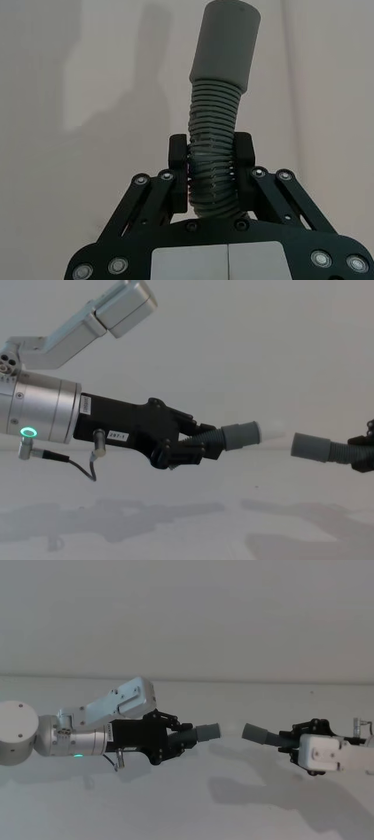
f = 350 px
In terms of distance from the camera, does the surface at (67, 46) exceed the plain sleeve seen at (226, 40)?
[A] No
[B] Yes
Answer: B
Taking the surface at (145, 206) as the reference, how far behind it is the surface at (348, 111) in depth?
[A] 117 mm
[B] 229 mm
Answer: B
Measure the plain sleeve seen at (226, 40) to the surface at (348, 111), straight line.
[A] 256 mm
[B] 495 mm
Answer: A
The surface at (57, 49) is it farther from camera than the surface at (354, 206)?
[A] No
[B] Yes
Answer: A
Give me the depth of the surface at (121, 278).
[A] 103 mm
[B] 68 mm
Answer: A
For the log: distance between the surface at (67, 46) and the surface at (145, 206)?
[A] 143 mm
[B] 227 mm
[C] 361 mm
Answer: A
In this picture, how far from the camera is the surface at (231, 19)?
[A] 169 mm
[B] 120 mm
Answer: A
